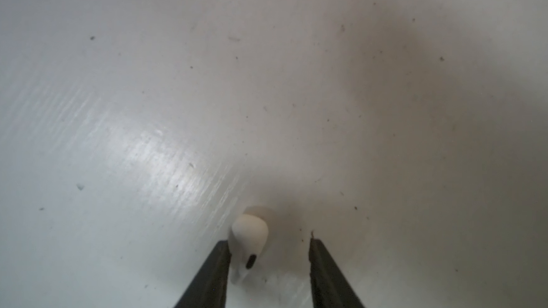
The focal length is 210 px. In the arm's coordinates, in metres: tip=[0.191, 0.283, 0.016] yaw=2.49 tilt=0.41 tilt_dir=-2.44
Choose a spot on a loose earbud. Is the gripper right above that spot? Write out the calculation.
Loose earbud: pixel (249, 236)
Going straight down, the gripper lands at: (265, 242)
Offset right in the picture ≈ -0.007 m
Offset up in the picture ≈ 0.003 m
Picture right, in the arm's axes = (cos(yaw), sin(yaw)) = (cos(2.49), sin(2.49)) = (-0.795, 0.606)
Picture up, in the arm's axes = (-sin(yaw), cos(yaw)) = (-0.606, -0.795)
Move = offset right × picture right + offset up × picture up = -0.007 × (-0.795, 0.606) + 0.003 × (-0.606, -0.795) = (0.004, -0.007) m
New position = tip + move = (0.191, 0.283) + (0.004, -0.007) = (0.195, 0.276) m
Distance to move = √(0.004² + (-0.007)²) = 0.008 m
Lined up (within 0.02 m)? 0.008 < 0.02, so yes
